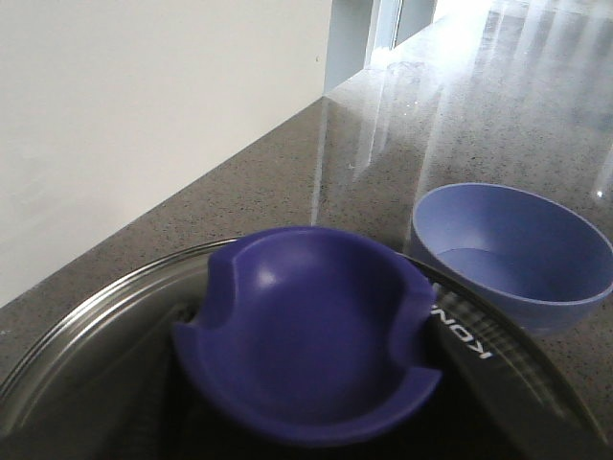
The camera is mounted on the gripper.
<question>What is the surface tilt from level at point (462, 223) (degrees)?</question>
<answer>63 deg</answer>
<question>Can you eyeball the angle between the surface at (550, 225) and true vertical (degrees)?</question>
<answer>18 deg</answer>
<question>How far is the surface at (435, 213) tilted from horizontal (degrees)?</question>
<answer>68 deg</answer>
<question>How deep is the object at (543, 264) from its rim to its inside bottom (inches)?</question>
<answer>2.1 inches</answer>
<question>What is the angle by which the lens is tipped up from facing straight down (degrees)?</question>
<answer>53 deg</answer>
